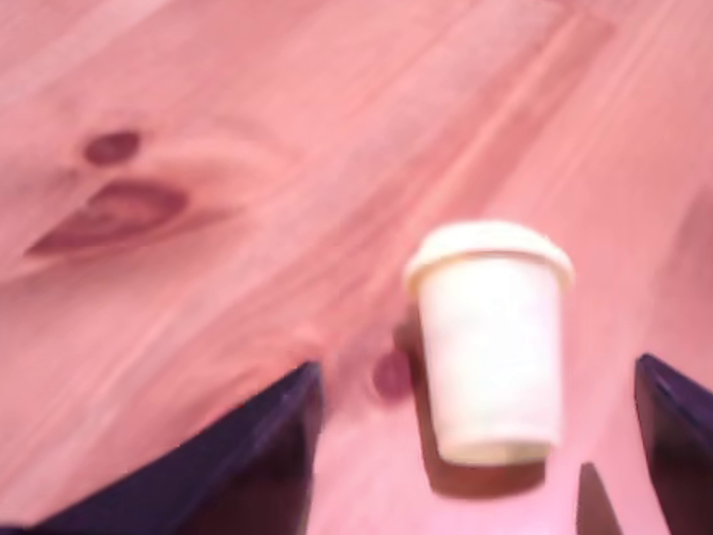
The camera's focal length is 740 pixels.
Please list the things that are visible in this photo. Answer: A pale cup-shaped object, a wooden surface and the dark fingers of a gripper are visible.
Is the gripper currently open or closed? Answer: It is open.
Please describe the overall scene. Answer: A pale, tapered object with a wider rim at one end rests on a pinkish wooden surface with visible grain and dark knots. Dark gripper fingers appear at the lower left and lower right, on either side of the object. The image is somewhat blurry.
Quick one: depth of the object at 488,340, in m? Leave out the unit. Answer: 0.142
